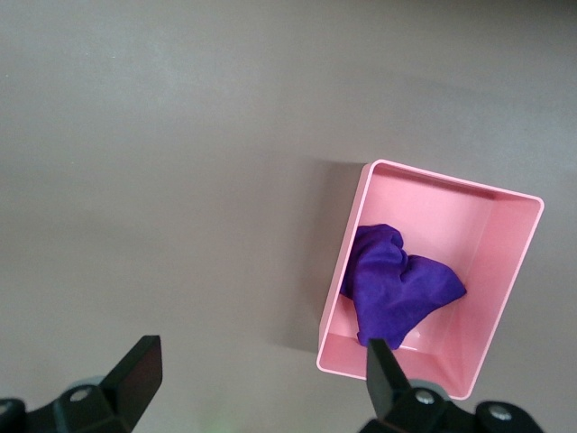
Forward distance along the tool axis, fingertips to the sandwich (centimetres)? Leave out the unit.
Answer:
not found
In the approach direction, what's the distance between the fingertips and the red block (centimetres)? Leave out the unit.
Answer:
not found
